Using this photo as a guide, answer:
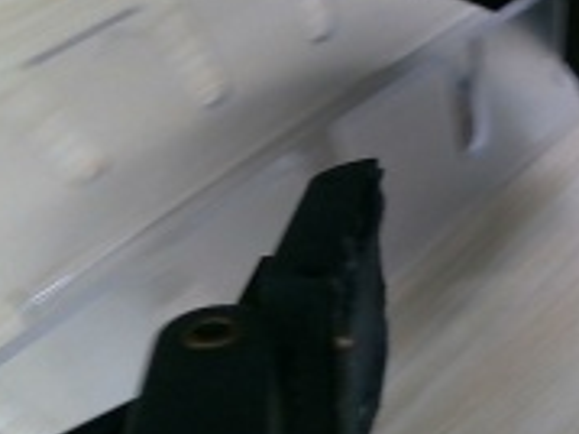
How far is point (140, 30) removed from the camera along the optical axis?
0.600 ft

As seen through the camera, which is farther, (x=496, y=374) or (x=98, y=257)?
(x=98, y=257)

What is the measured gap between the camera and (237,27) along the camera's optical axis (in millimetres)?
198

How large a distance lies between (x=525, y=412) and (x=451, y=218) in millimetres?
61

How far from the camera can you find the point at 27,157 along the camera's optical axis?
0.191 meters

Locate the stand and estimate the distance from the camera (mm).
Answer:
(163,105), 203 mm

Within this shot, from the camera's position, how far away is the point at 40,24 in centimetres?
30.1

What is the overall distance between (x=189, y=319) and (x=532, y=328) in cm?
13.5

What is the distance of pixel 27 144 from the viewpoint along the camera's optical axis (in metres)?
0.189

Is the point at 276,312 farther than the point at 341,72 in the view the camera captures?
No

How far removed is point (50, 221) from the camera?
0.210 meters

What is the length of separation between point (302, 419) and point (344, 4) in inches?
6.34

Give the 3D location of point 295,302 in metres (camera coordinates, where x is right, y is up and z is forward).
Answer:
(0.001, -0.009, 0.078)

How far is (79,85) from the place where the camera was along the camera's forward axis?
0.609 ft

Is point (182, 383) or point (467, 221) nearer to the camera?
point (182, 383)

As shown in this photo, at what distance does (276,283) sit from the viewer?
0.079m

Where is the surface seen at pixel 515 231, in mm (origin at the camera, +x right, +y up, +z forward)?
(68, -5, 206)

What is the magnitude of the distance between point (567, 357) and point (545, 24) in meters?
0.089
